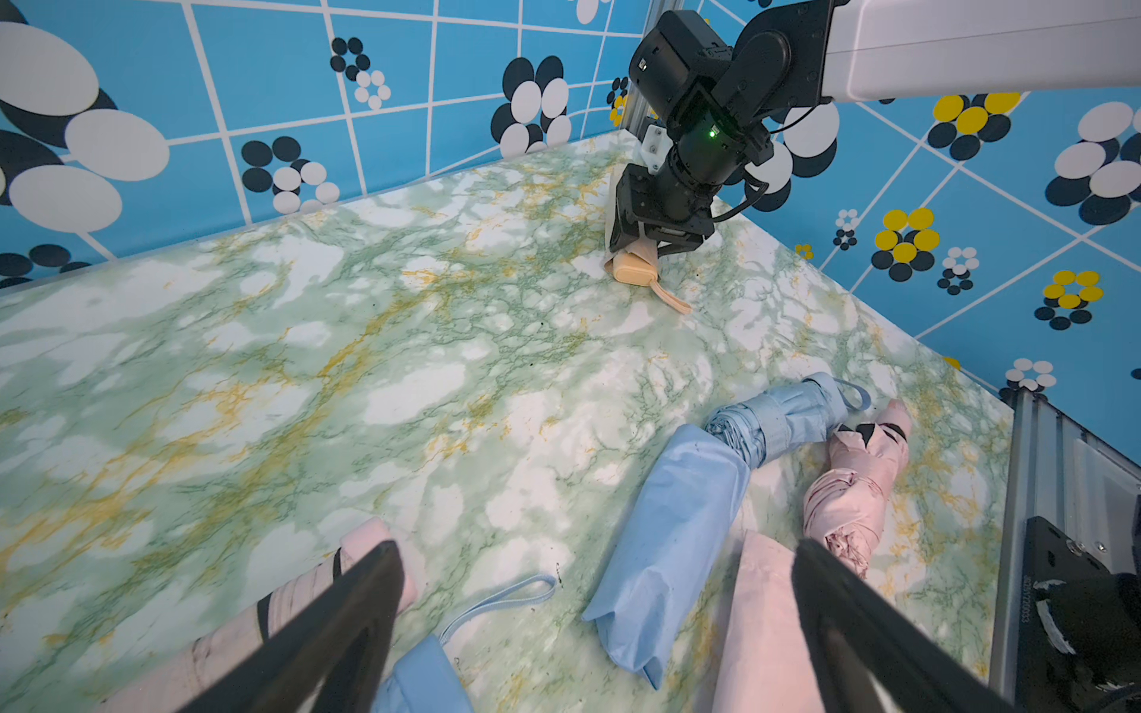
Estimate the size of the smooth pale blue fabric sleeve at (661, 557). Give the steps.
Actual size ≈ 16.7 cm
Edge pixels: (615, 663), (715, 438)
Size in pixels = √((715 − 615)² + (663 − 438)²) = 246 px
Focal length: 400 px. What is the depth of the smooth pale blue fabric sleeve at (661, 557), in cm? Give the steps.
Depth = focal length × actual size ÷ size in pixels = 400 × 16.7 ÷ 246 = 27.2 cm
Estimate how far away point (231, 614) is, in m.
0.229
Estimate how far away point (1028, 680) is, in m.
0.305
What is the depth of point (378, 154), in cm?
49.3
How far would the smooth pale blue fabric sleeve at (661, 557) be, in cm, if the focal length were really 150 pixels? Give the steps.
Depth = focal length × actual size ÷ size in pixels = 150 × 16.7 ÷ 246 = 10.2 cm
